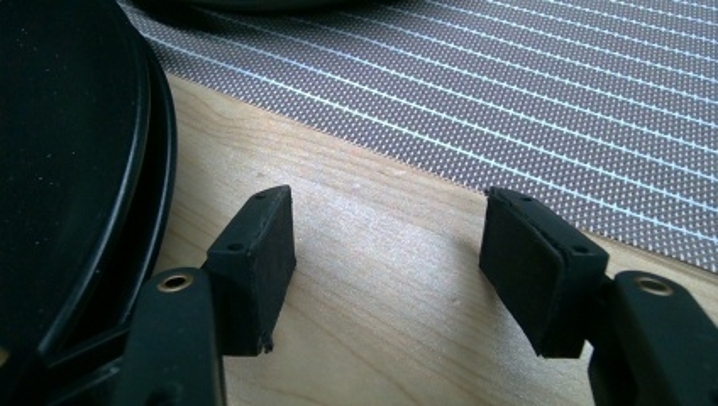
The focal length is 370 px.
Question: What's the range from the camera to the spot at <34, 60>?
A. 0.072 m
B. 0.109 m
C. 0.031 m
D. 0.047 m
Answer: B

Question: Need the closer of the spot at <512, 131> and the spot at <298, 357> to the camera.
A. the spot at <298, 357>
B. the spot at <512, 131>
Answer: A

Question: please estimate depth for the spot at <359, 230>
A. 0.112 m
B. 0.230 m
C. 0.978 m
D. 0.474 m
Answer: A

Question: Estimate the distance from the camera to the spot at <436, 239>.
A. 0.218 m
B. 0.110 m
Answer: B

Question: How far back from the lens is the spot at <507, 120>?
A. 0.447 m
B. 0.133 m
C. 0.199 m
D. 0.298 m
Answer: B

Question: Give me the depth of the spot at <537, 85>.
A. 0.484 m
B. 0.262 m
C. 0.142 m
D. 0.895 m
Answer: C

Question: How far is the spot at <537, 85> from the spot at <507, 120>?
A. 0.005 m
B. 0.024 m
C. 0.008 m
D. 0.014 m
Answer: B

